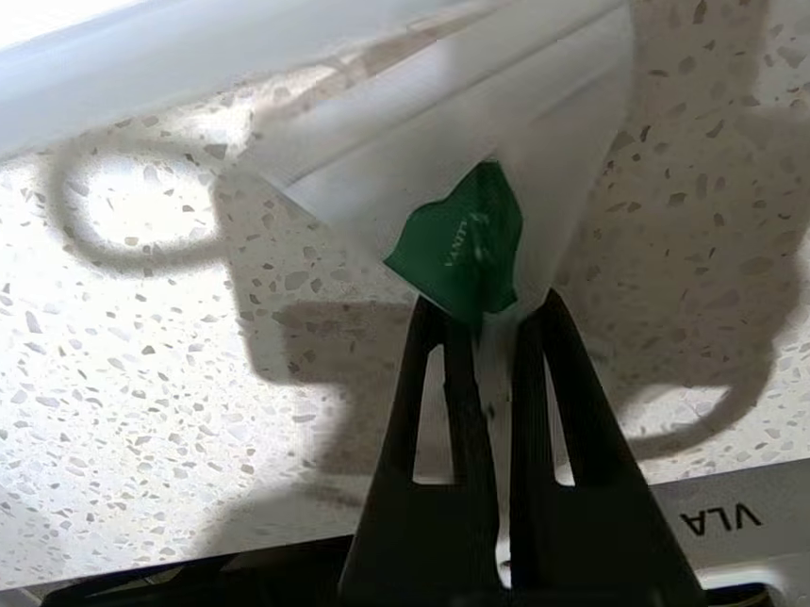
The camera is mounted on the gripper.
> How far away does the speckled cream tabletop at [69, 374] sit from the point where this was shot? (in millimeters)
142 millimeters
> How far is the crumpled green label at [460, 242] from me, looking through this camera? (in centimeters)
10.9 centimeters
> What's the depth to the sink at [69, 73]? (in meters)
0.099 meters
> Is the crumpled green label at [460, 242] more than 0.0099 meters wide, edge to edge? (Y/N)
Y
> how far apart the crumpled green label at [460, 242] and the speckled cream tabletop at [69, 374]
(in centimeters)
9.9 centimeters
